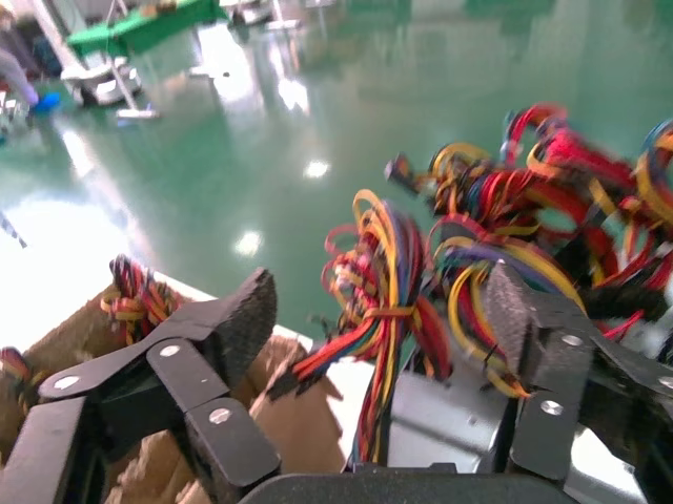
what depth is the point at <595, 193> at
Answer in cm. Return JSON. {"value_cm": 25.9}
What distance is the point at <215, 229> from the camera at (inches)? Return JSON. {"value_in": 92.2}
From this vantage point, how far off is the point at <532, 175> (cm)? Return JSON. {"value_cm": 27.6}
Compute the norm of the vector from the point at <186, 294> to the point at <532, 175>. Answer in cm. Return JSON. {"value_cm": 35.0}
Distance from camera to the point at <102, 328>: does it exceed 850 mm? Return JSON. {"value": false}
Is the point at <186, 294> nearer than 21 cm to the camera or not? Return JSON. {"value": false}
